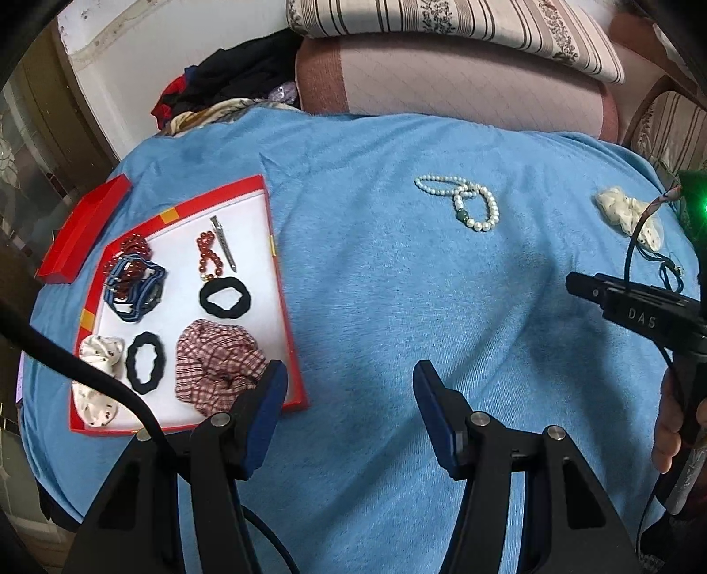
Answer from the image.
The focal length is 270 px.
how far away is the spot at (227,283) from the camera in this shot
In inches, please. Depth: 9.1 in.
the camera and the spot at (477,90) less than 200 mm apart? no
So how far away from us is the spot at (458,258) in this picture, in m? It's roughly 0.236 m from the lens.
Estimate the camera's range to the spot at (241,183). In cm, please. 28.8 cm.
